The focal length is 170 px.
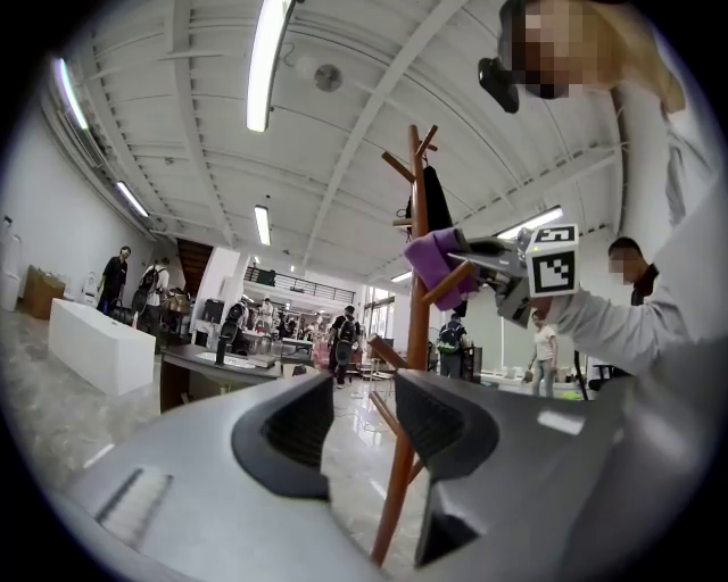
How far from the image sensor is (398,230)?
8.894 feet

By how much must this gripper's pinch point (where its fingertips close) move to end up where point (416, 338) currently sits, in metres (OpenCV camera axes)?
(0.067, 0.021, 0.140)

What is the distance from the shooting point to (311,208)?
7.898ft

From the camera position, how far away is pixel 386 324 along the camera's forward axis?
4.69 m

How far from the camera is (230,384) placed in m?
0.91

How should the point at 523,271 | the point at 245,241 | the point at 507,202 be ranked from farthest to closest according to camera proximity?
1. the point at 245,241
2. the point at 507,202
3. the point at 523,271

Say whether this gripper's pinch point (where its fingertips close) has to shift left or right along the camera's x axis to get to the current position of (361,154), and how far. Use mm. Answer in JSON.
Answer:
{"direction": "left", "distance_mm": 77}

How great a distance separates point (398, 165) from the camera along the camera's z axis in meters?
0.33

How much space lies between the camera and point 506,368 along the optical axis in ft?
9.57

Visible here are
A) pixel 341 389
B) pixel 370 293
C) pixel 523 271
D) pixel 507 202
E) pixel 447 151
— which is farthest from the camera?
pixel 370 293

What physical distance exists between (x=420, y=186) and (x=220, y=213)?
3.67m

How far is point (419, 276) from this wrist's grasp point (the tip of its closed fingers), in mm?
197

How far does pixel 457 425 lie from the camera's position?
0.05 m

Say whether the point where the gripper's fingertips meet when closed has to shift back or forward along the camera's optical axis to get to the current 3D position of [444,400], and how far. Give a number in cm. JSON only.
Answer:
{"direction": "back", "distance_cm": 5.1}

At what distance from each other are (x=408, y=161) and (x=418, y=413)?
6.786ft

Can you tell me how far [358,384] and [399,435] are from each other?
142.53 inches

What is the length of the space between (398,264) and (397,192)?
1904mm

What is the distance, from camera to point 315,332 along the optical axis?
420.3cm

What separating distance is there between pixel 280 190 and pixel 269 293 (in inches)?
119.21

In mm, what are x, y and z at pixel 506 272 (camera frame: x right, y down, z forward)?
(184, -23, 191)

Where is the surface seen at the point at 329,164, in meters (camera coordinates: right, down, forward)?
(-0.433, -1.416, 1.658)

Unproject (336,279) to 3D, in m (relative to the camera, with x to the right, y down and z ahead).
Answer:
(-0.847, -0.280, 4.538)

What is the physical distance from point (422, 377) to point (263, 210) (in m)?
2.73

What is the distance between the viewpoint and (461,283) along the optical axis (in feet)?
0.85

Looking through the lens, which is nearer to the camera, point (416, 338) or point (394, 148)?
point (416, 338)

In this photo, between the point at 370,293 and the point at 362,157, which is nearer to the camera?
the point at 362,157
